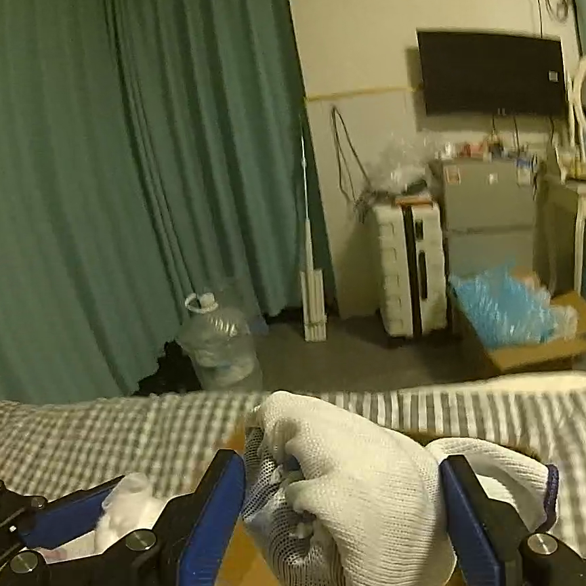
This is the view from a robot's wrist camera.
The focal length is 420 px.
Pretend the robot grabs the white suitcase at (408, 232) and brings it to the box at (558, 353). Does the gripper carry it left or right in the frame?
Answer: right
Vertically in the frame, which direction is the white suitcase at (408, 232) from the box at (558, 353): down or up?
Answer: up
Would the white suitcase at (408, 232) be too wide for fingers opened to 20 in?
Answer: no
